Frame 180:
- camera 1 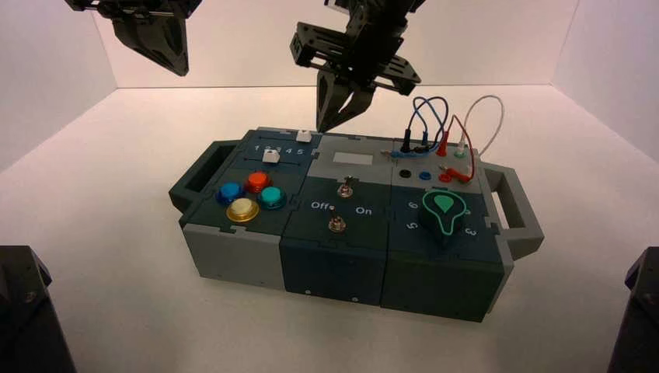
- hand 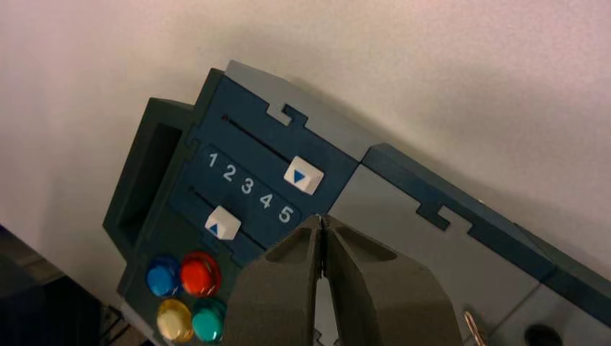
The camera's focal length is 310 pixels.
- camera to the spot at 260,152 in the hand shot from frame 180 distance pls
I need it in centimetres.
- 18 centimetres.
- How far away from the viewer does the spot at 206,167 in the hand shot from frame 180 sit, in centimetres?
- 20 centimetres.
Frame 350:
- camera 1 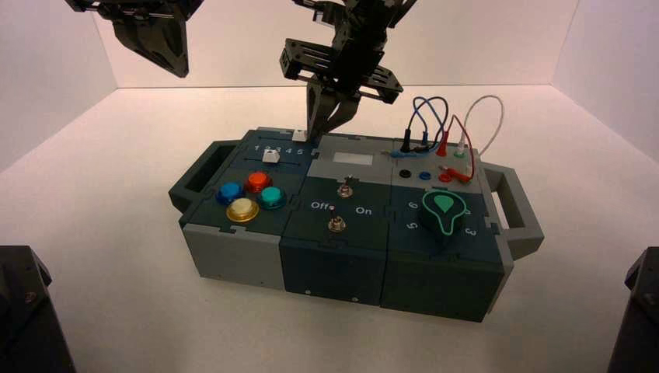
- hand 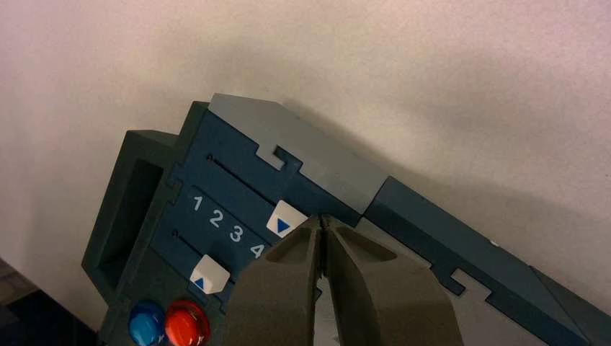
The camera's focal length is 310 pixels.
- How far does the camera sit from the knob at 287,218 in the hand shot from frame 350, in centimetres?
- 15 centimetres.
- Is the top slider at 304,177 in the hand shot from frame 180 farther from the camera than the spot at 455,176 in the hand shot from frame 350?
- No.
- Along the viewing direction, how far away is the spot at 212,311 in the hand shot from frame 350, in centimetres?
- 18 centimetres.
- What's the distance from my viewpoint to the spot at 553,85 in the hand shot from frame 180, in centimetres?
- 19 centimetres.
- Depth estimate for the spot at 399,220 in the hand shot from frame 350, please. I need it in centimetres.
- 14 centimetres.
